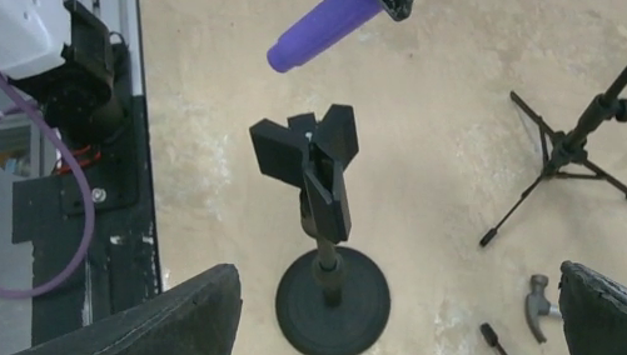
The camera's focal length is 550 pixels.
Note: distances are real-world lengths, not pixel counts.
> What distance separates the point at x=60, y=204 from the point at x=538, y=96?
52.7 centimeters
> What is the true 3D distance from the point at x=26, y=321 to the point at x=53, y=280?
4.2 centimeters
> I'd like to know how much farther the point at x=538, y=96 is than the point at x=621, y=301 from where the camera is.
51.3 centimeters
